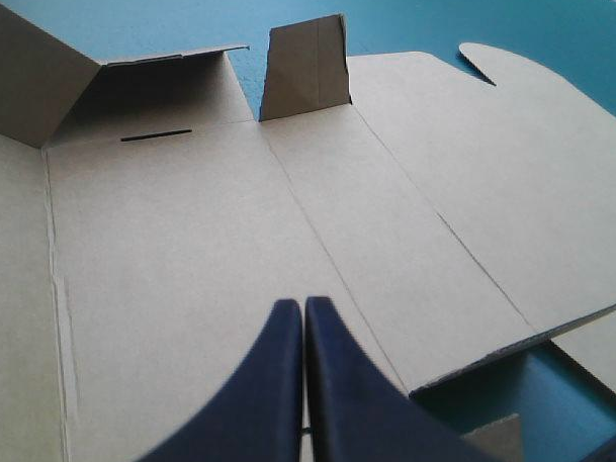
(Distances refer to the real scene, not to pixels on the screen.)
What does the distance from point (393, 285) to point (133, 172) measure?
0.732 feet

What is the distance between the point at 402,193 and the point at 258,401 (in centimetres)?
35.7

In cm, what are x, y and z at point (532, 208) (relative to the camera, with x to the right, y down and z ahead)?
(18.7, -1.9, 42.2)

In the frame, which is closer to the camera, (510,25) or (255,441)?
(255,441)

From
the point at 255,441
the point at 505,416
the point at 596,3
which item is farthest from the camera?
the point at 596,3

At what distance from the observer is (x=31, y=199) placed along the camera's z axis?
14.46 inches

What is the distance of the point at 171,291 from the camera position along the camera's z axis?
0.326m

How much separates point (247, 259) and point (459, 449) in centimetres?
29.4

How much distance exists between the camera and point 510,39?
0.654 meters

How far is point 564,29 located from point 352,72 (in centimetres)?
35.6

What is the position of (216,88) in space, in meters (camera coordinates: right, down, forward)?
(-0.092, -0.145, 0.500)

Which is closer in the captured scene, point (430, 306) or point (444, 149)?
point (430, 306)

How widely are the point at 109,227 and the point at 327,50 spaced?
24.7 cm

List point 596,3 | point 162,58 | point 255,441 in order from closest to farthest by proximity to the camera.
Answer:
point 255,441 → point 162,58 → point 596,3

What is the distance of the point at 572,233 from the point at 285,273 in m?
0.235

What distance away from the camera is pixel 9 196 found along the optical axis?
36.3cm

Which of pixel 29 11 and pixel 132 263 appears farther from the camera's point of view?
pixel 29 11

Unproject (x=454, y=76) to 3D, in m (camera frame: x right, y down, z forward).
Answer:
(0.167, -0.177, 0.569)

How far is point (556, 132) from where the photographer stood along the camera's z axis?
1.665 feet

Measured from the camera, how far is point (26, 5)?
1.906ft

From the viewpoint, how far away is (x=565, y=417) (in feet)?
0.980

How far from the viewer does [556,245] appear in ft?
1.298

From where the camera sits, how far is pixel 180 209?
37.7 centimetres
